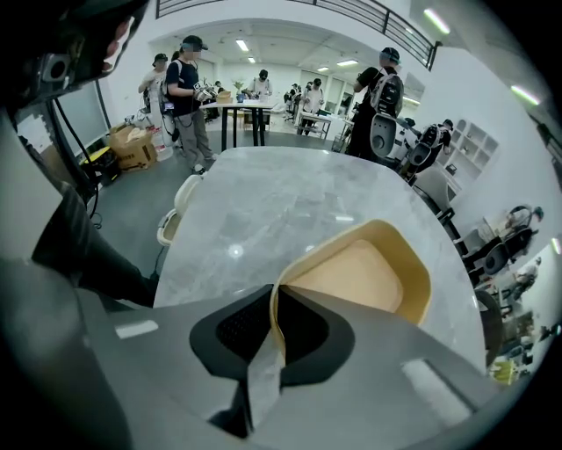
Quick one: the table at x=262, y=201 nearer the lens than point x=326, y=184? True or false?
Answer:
true
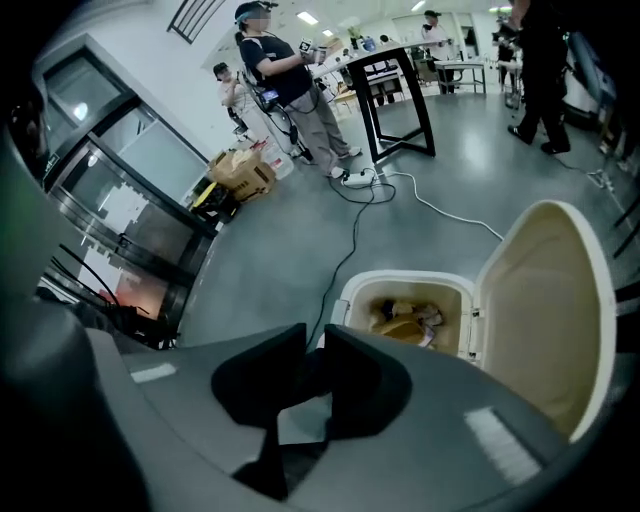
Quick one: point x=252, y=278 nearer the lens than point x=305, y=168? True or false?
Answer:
true
